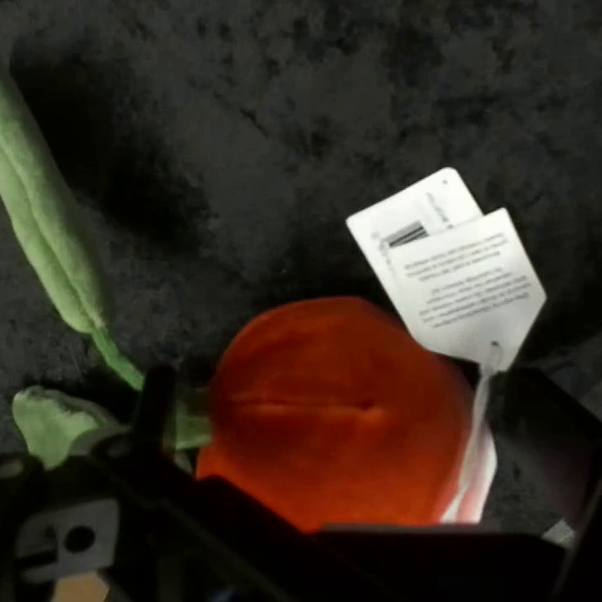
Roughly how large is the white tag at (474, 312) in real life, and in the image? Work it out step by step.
Actual size ~ 3.9 cm
Endpoints: (445, 231), (495, 371)
Apparent size = sqrt((495 - 445)**2 + (371 - 231)**2) = 149 px
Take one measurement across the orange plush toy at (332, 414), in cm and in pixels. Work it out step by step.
Actual size ~ 6.5 cm
Endpoints: (222, 358), (456, 478)
Apparent size = sqrt((456 - 222)**2 + (478 - 358)**2) = 263 px
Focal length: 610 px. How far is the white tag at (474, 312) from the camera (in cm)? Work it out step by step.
Depth = focal length * actual size / apparent size = 610 * 3.9 / 149 = 16.0 cm
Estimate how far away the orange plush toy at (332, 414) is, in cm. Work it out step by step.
Depth = focal length * actual size / apparent size = 610 * 6.5 / 263 = 15.1 cm
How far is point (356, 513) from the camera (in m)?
0.141
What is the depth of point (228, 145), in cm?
18.0
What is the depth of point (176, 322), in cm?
21.7
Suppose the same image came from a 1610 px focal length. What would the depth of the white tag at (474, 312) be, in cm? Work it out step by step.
Depth = focal length * actual size / apparent size = 1610 * 3.9 / 149 = 42.1 cm
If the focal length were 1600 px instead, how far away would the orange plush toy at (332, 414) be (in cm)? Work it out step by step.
Depth = focal length * actual size / apparent size = 1600 * 6.5 / 263 = 39.5 cm
